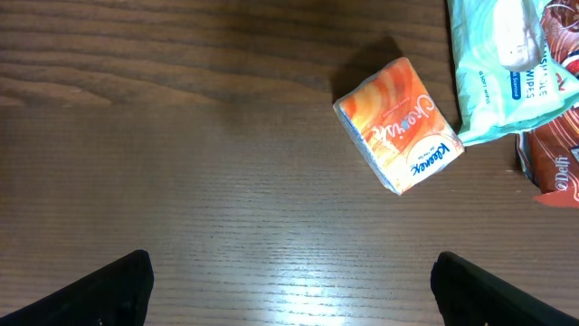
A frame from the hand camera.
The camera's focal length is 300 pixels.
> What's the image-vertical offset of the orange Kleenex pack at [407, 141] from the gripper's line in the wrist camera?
0.4 centimeters up.
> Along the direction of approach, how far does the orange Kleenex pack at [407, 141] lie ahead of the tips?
9.8 centimeters.
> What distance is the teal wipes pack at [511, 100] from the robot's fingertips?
17.6 centimeters.
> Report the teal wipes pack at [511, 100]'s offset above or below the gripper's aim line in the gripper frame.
2.8 centimeters up.
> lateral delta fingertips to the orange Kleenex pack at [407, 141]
7.2 centimeters right.
